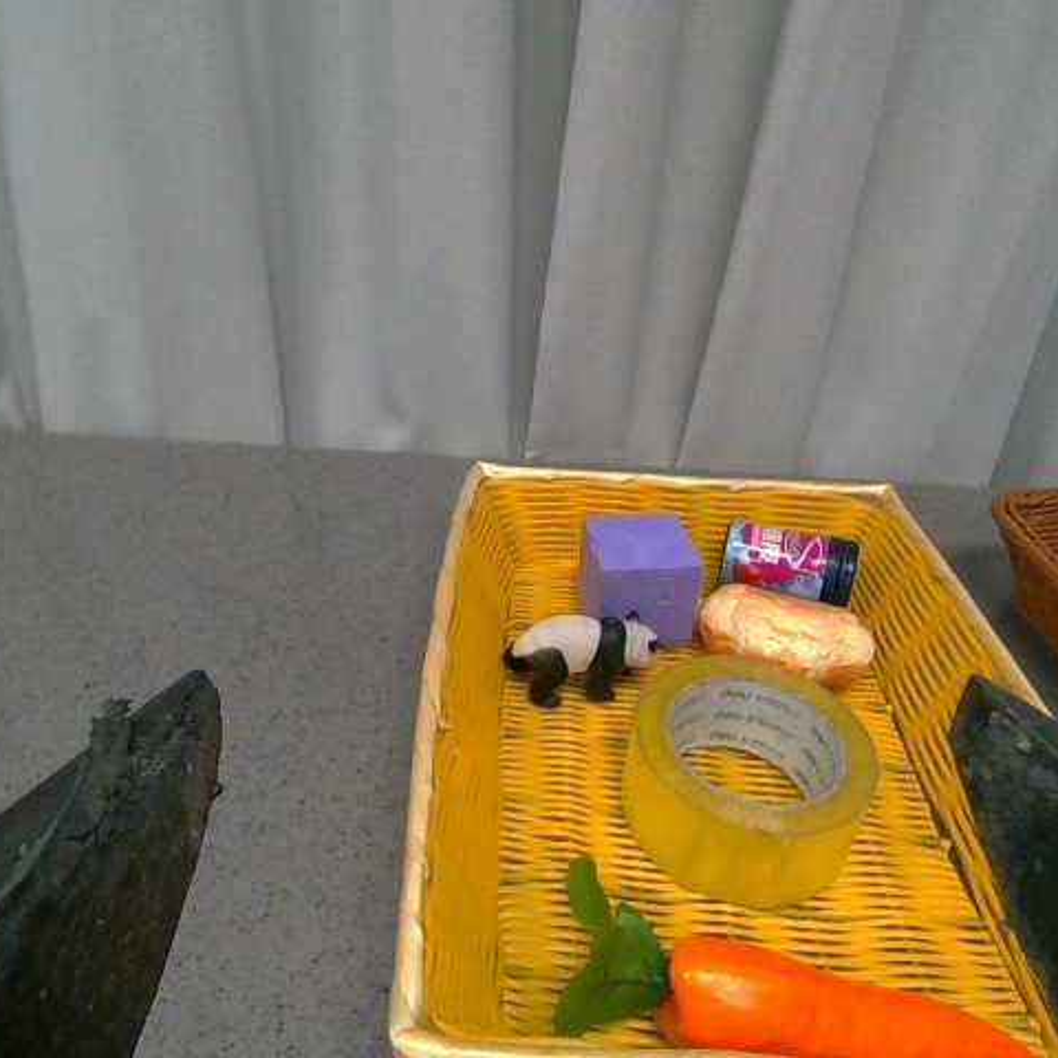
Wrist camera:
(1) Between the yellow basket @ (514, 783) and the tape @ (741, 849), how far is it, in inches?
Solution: It comes to 4.6 in.
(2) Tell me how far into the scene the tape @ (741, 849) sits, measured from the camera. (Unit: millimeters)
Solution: It's about 367 mm away.
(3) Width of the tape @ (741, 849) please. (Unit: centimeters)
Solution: Maybe 10.1 cm.
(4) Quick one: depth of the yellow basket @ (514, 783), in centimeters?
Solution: I'd estimate 43.8 cm.
